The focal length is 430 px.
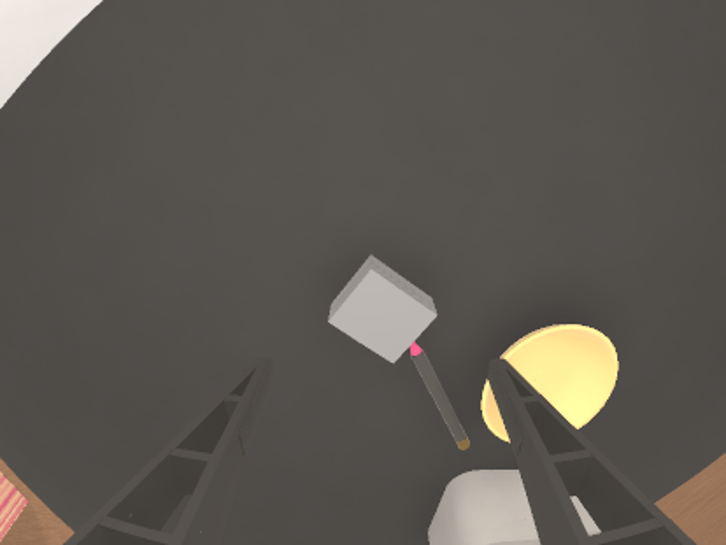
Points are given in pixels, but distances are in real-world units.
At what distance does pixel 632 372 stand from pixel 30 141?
52.3 centimetres

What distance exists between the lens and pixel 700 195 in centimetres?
25.9

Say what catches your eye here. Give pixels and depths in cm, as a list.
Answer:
- bin (484,523): 29.4 cm
- block (381,311): 26.3 cm
- pen (439,395): 30.7 cm
- bowl (560,372): 30.8 cm

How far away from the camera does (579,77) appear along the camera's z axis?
9.17 inches

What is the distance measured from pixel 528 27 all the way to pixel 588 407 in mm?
282

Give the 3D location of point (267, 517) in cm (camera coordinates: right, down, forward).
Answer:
(-9.7, 24.7, 37.9)

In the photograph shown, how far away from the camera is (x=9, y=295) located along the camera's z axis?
298 millimetres

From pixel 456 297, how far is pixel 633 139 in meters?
0.168

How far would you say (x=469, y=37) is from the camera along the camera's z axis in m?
0.227

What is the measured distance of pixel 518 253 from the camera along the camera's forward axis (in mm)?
277

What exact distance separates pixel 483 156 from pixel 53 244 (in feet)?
1.067

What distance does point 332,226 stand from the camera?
0.271m

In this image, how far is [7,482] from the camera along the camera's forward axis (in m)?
1.441

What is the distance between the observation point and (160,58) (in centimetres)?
23.2

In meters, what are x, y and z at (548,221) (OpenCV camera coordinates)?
(0.124, -0.032, 0.268)
